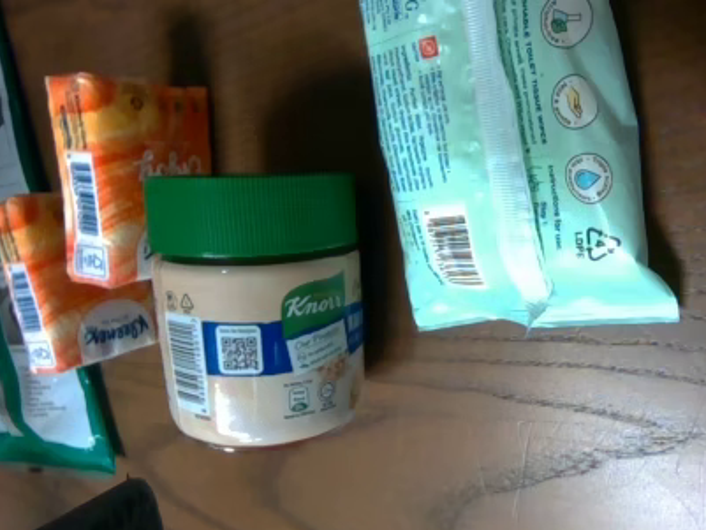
Question: If you widened the canvas to add room next to the teal pack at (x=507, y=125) on the side away from the green-lidded jar, which edge would you extend, right or left? Format: JSON
Answer: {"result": "right"}

Question: To slide the green-lidded jar toward the teal pack, which way should I push it, left or right, from the camera's view? Format: JSON
Answer: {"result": "right"}

